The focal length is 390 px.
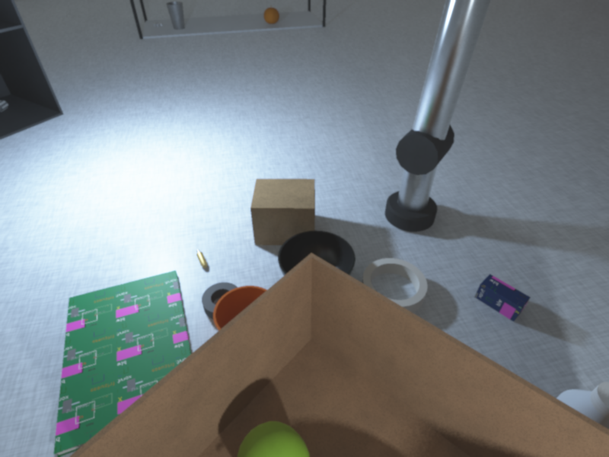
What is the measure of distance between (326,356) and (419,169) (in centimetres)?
33.9

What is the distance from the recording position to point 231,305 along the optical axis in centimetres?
52.4

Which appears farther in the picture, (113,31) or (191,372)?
(113,31)

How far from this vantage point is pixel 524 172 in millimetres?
884

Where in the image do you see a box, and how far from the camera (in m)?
[502, 297], 0.573 m

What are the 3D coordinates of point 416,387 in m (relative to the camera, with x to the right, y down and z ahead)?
(0.127, 0.181, 0.439)

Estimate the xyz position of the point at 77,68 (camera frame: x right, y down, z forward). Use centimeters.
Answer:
(-83.1, -58.4, 141.1)

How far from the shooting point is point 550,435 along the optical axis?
33.8 centimetres

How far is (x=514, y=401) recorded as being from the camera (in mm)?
346

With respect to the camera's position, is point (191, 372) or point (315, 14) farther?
point (315, 14)

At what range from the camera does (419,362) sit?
0.410 meters

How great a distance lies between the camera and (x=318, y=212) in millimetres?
778

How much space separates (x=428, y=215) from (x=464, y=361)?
39.0 cm

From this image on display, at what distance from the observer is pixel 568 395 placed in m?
0.378

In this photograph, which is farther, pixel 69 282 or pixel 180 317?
pixel 69 282

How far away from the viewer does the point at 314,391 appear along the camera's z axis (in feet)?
1.626

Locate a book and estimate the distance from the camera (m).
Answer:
(116,353), 0.529 m

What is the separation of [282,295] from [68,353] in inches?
12.99

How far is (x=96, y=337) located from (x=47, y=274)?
0.191 m
